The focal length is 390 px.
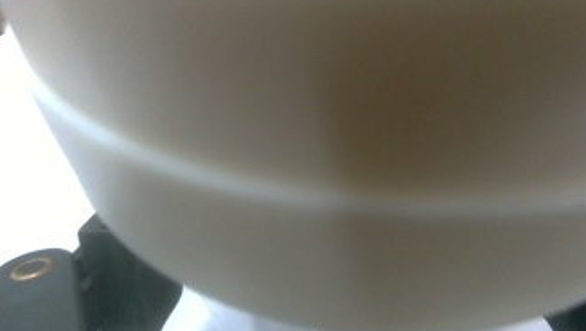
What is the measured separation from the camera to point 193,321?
0.343ft

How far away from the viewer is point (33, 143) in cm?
18.0

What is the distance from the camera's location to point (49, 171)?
0.548 ft

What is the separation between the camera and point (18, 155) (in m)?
0.175

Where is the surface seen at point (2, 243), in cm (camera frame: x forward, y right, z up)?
(14.3, -10.4, -2.8)

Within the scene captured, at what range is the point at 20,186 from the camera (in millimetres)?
163

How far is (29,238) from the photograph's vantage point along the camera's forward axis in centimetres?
14.2

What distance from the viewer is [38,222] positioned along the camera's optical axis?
0.490 feet

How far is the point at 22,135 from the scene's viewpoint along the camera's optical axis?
184 mm

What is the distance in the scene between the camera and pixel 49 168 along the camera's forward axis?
0.554 ft
